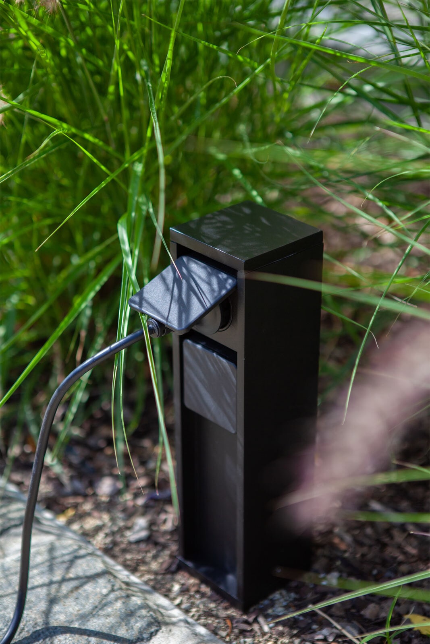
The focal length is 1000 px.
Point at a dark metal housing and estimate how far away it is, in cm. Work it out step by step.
Pixel: (248, 401)
Opposite edges: (238, 604), (257, 205)
Size in pixels = sqrt((257 - 238)**2 + (604 - 205)**2) = 399 px
Actual size ~ 38.3 cm
Depth = focal length * actual size / size in pixels = 1000 * 38.3 / 399 = 96.0 cm
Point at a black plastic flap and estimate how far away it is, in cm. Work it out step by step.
Pixel: (183, 294)
Opposite edges: (135, 309), (234, 277)
Size in pixels = sqrt((234 - 135)**2 + (309 - 277)**2) = 104 px
Actual size ~ 9.2 cm
Depth = focal length * actual size / size in pixels = 1000 * 9.2 / 104 = 88.5 cm
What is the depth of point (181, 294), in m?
0.875
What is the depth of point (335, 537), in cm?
110.3
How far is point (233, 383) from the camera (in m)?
0.913
